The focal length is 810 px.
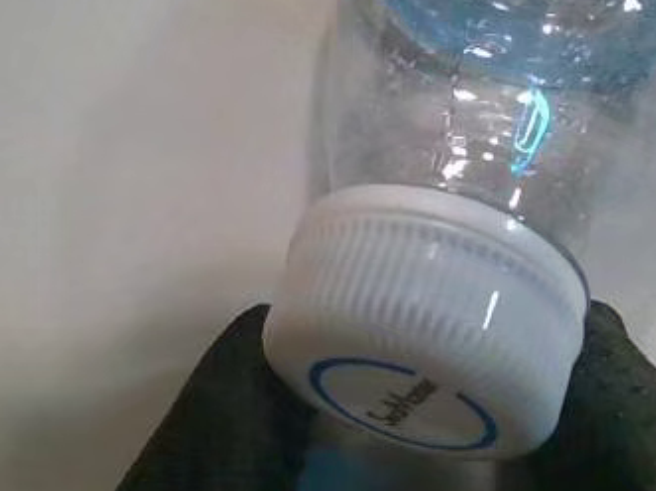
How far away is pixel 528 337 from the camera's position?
69 millimetres

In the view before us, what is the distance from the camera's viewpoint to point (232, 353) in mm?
84

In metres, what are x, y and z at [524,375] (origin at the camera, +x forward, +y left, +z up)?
(0.068, -0.017, -0.011)

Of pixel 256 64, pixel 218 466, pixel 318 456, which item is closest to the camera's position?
pixel 218 466

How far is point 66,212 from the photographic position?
12.7cm

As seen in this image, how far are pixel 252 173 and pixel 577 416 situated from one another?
0.227 ft

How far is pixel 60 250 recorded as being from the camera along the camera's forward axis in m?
0.12

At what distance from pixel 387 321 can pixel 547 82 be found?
4.6 cm

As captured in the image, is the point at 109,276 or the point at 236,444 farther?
the point at 109,276

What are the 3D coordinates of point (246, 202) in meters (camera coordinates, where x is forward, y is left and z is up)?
(0.123, 0.012, 0.006)

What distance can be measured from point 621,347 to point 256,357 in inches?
1.50

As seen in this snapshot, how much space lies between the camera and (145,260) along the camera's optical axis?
120mm

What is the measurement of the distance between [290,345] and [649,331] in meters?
0.05

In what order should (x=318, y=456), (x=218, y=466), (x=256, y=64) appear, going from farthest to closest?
(x=256, y=64)
(x=318, y=456)
(x=218, y=466)

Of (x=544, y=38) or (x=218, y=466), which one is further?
(x=544, y=38)

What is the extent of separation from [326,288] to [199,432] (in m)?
0.02

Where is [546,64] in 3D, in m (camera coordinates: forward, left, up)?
(0.101, -0.027, 0.022)

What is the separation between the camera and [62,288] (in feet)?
0.39

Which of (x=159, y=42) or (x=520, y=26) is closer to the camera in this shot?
(x=520, y=26)

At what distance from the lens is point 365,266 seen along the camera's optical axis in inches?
2.81

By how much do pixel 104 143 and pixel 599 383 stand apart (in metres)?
0.09

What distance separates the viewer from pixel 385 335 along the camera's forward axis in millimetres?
71

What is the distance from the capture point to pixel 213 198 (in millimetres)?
125
